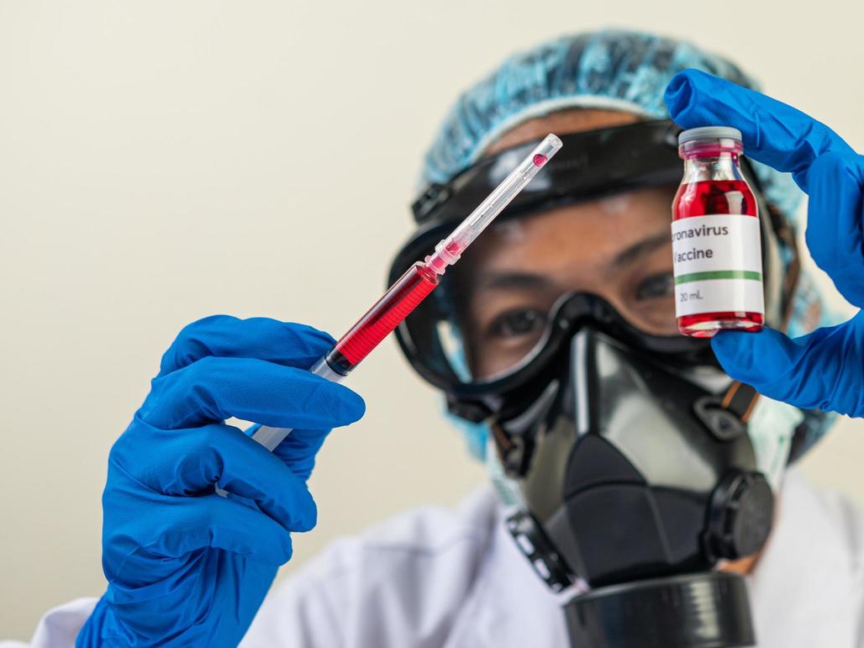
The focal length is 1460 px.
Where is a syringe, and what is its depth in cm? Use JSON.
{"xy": [417, 281], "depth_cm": 45.4}
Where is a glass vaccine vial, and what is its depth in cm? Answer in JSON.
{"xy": [716, 238], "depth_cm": 42.5}
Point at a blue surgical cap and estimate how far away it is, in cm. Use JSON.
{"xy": [580, 87], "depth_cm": 61.6}
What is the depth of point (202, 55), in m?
0.741
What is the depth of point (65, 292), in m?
0.741
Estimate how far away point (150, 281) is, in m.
0.745
